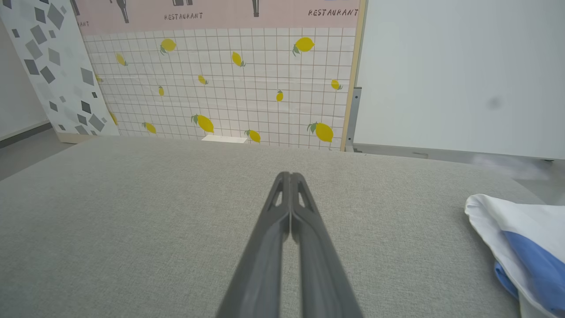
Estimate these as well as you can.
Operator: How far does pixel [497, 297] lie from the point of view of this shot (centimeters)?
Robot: 21.1 centimeters
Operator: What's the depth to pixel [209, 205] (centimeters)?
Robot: 32.7 centimeters
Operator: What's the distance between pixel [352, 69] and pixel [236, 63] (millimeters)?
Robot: 469 millimeters
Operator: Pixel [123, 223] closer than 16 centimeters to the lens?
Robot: nope
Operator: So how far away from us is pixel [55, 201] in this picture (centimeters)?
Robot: 34.3 centimeters
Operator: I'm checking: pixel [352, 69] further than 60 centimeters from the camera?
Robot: yep
